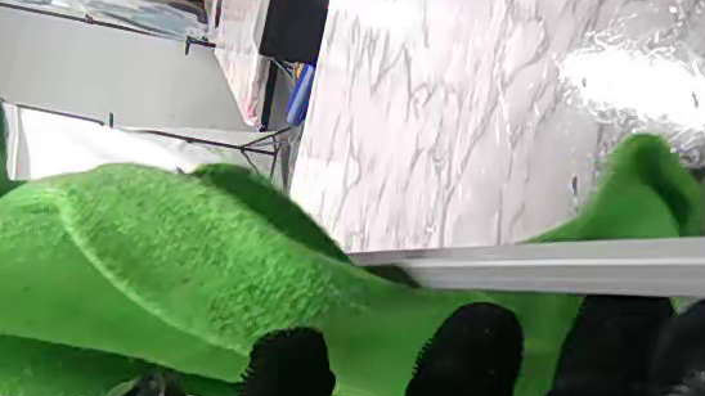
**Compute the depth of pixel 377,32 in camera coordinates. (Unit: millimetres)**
About 616 mm from the camera.

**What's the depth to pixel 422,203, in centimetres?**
Close to 45.1 cm.

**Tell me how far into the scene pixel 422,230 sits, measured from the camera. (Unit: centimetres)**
The camera is 44.3 cm from pixel 422,230.

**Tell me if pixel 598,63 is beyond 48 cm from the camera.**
no

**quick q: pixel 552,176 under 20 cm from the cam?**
no

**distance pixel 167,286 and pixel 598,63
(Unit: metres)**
That's roughly 0.211 m.

